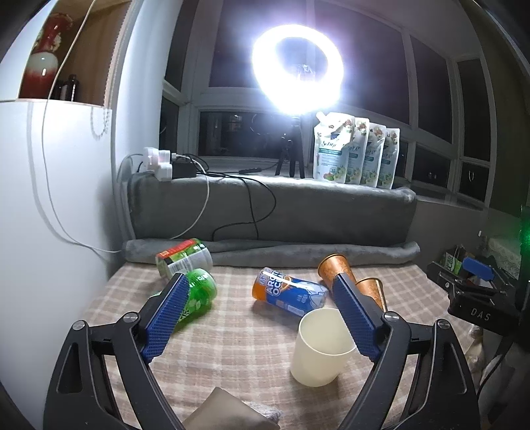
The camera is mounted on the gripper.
From the camera's view, which side of the blue-orange can located at (288, 294) should I push, right or left, to slide it toward the green can located at (195, 298)?

right

Which direction would be a mistaken instruction for sliding from the blue-orange can located at (288, 294) over to the green can located at (195, 298) in this image, right or left?

right

